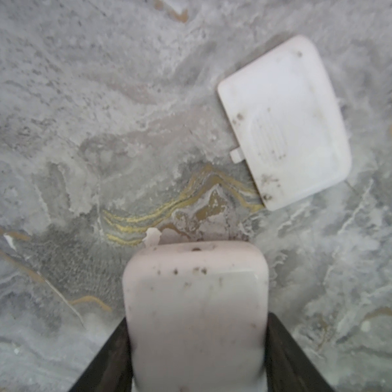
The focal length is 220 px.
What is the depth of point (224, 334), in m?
0.079
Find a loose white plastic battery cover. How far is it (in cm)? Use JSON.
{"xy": [285, 121], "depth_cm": 7.6}
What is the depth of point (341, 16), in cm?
7.4
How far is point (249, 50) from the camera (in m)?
0.077
